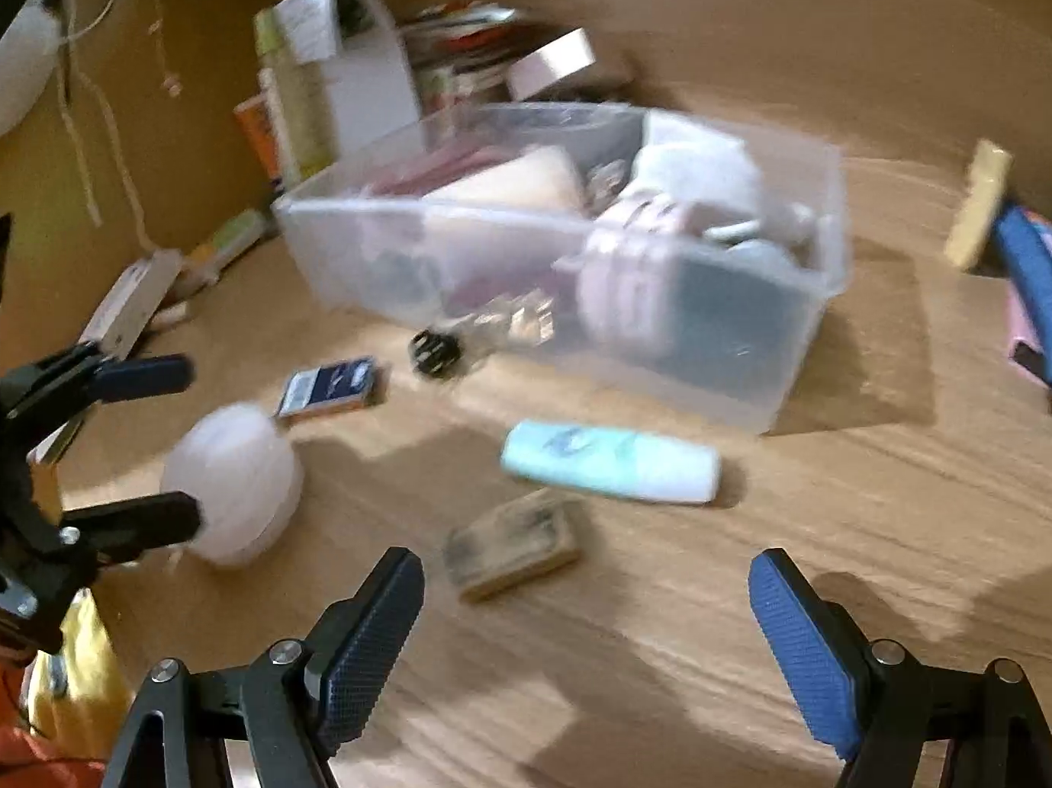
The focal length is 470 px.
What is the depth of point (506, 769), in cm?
10.4
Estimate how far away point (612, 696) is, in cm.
11.7
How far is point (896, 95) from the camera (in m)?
0.215
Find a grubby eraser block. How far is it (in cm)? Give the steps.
Position in the image: (525, 536)
Edge pixels: (447, 570), (569, 520)
Apparent size = √((569 − 447)² + (570 − 520)²) = 132 px
Real size ≈ 4.1 cm
Distance from the camera = focal length × real size / apparent size = 470 × 4.1 / 132 = 14.6 cm
